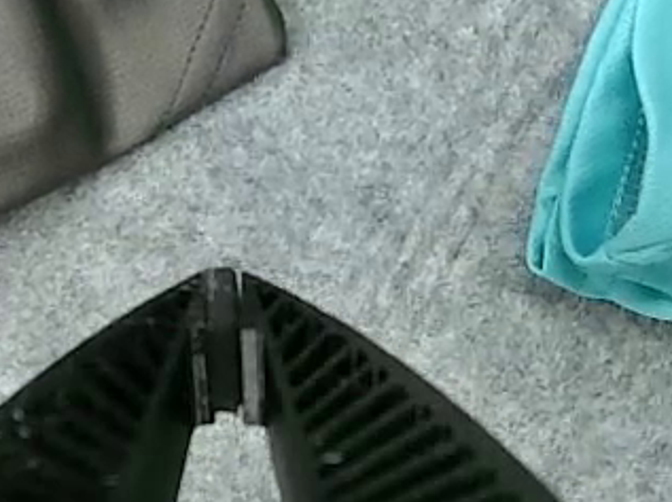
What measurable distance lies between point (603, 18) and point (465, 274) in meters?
0.060

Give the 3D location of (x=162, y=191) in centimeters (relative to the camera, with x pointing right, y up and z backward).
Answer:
(-3.7, 1.3, -20.6)

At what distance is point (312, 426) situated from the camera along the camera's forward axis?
0.107m

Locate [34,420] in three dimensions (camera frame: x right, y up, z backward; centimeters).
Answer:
(-3.2, -1.8, -10.4)

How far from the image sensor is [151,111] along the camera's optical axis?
191mm

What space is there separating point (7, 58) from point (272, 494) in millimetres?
110

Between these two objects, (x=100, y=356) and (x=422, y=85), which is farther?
(x=422, y=85)

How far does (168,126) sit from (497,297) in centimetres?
7.8

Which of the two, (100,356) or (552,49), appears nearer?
(100,356)

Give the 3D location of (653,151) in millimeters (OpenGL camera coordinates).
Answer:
(57, 18, -178)

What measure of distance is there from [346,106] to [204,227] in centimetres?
4.0

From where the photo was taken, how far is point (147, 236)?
0.683ft

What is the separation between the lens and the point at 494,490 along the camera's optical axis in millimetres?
96

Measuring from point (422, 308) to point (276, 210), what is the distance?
0.038 m

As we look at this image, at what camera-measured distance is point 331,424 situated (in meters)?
0.107

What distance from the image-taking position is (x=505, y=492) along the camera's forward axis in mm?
96

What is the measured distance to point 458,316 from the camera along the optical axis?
0.693 feet

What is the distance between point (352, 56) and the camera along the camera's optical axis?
0.198 m

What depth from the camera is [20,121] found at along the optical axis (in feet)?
0.583

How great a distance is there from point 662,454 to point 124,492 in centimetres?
15.1

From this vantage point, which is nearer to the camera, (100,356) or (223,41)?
(100,356)
